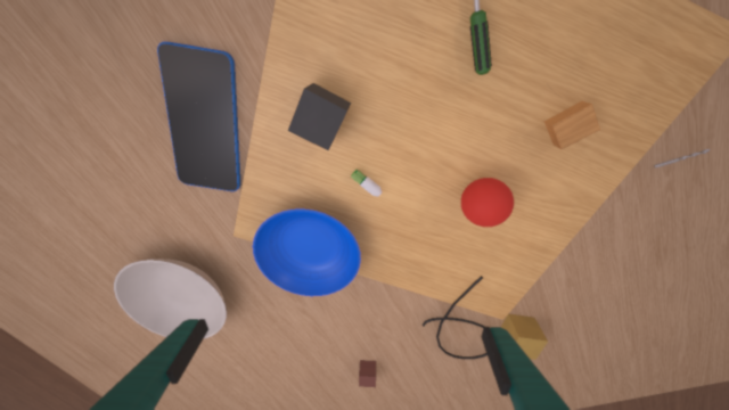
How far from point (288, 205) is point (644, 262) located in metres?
0.48

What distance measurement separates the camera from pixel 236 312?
49.5cm

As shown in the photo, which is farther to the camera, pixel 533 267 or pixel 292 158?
pixel 533 267

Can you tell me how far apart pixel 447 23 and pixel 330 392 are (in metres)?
0.64

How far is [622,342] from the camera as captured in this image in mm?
483

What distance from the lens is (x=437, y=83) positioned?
0.31 m

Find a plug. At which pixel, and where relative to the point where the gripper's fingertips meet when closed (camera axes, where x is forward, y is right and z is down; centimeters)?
[366,182], offset (26.4, 0.9, -6.4)

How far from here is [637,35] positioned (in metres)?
0.28

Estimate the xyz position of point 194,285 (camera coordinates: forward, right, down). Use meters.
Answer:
(0.465, -0.263, 0.124)

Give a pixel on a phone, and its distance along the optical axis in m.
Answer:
(202, 114), 0.335 m

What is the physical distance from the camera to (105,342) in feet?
1.80

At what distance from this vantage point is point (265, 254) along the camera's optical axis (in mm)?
406

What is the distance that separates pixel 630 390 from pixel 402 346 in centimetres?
42.2

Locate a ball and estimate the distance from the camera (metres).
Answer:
[486,202], 0.317 metres

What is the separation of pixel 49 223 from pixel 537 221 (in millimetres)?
668

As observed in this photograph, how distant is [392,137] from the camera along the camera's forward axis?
1.121 feet

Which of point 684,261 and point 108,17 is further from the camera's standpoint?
point 684,261

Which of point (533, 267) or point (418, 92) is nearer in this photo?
point (418, 92)

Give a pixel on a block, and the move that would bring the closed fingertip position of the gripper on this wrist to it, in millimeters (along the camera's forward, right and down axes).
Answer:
(319,115), offset (197, -36, -124)

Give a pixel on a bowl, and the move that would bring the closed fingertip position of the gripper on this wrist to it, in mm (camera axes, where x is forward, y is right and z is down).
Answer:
(306, 252), offset (327, -73, 28)

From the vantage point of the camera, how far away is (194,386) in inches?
23.72

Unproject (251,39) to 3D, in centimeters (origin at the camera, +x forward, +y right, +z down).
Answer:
(30.4, -11.4, -16.7)
